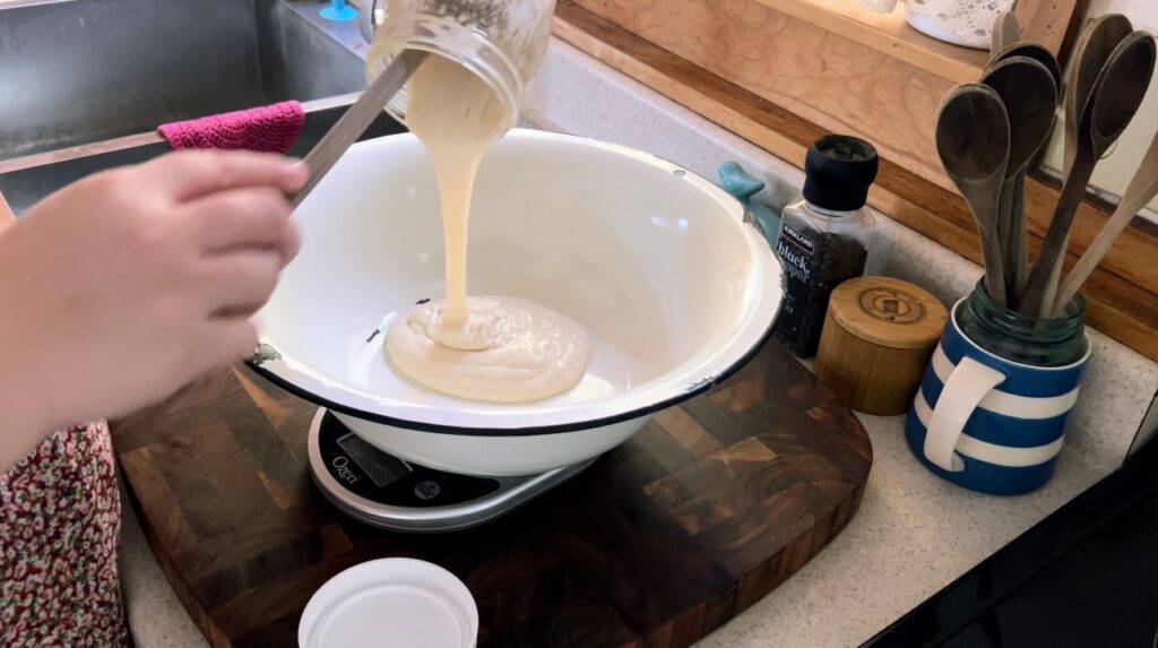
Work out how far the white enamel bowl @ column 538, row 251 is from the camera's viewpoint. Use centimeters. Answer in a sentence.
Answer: The white enamel bowl @ column 538, row 251 appears at a camera distance of 122.0 centimeters.
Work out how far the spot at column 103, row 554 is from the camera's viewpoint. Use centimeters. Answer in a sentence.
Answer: The spot at column 103, row 554 appears at a camera distance of 97.2 centimeters.
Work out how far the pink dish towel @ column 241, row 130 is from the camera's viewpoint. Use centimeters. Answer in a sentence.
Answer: The pink dish towel @ column 241, row 130 appears at a camera distance of 139.4 centimeters.
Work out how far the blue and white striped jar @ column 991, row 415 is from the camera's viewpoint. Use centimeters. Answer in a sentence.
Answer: The blue and white striped jar @ column 991, row 415 appears at a camera distance of 106.1 centimeters.
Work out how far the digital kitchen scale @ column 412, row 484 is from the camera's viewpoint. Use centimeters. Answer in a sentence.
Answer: The digital kitchen scale @ column 412, row 484 appears at a camera distance of 102.4 centimeters.
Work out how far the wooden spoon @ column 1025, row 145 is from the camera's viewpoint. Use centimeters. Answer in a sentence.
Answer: The wooden spoon @ column 1025, row 145 appears at a camera distance of 99.1 centimeters.
